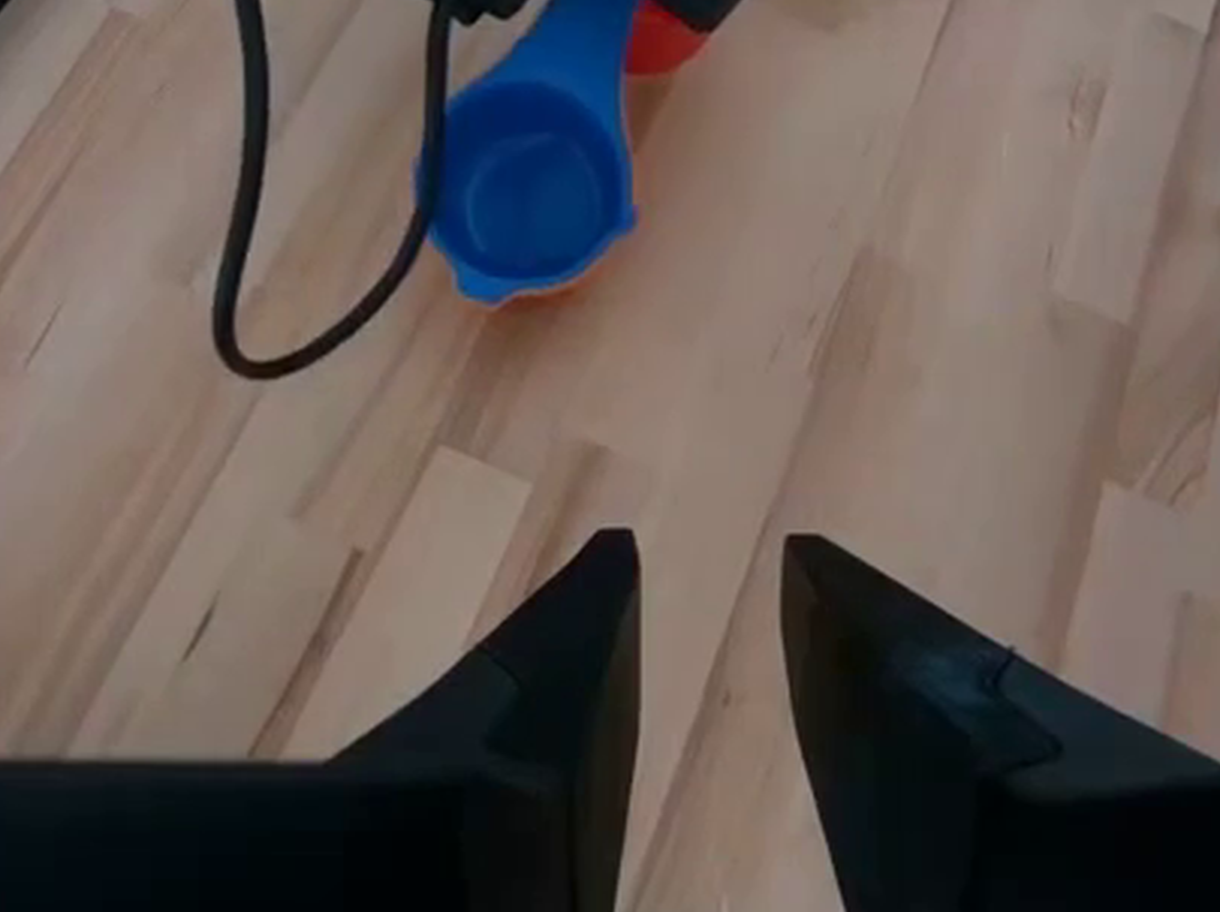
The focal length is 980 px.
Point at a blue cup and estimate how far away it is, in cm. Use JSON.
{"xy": [534, 203], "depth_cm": 34.5}
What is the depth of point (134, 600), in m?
0.359
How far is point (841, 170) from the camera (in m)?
0.460
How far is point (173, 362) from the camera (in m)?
0.385
